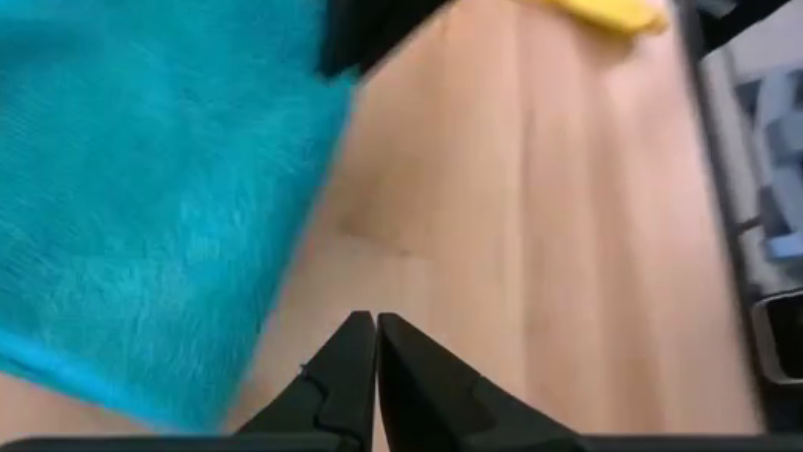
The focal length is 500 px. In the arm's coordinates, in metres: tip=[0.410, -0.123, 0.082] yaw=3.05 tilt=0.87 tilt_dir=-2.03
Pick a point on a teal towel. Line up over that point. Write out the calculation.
Teal towel: pixel (65, 165)
Where the gripper would land: (284, 384)
Offset right in the image ≈ -0.077 m
Offset up in the image ≈ 0.061 m
Image right, in the arm's axes = (cos(yaw), sin(yaw)) = (cos(3.05), sin(3.05)) = (-0.996, 0.091)
Image up, in the arm's axes = (-sin(yaw), cos(yaw)) = (-0.091, -0.996)
Move = offset right × image right + offset up × image up = -0.077 × (-0.996, 0.091) + 0.061 × (-0.091, -0.996) = (0.071, -0.068) m
Target = tip + move = (0.410, -0.123) + (0.071, -0.068) = (0.481, -0.191) m
Length of the move = √(0.071² + (-0.068)²) = 0.098 m
Lined up before the move (within 0.02 m)? 0.098 ≥ 0.02, so no
